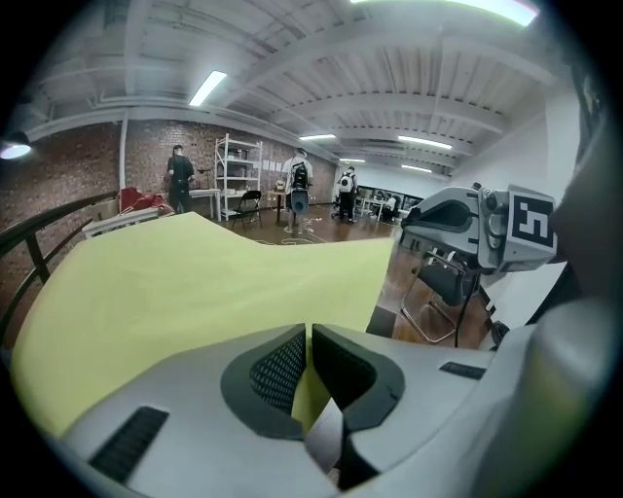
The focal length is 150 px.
Check whether the distance from the camera to the spot at <373, 131> is below 2 m. Answer yes or no. Answer: no
The spot at <221, 201> from the spot at <301, 114>, distance, in m? Answer: 3.01 m
Find the distance between the spot at <190, 141> and the camera. Measure in m. Answer: 2.39 m
How far does the camera sit from the spot at <301, 114>, in m? Answer: 2.81 m
